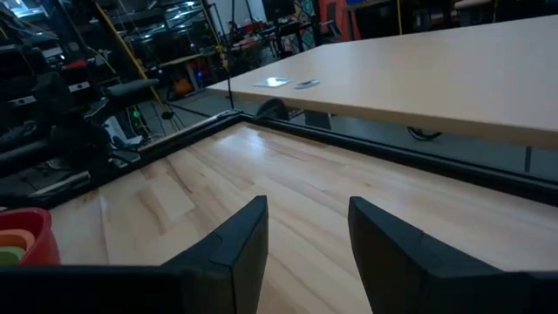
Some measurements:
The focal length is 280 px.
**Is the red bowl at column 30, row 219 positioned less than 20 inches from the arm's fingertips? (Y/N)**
Y

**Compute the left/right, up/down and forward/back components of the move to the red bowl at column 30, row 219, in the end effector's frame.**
10.7 inches left, 4.2 inches down, 6.1 inches forward

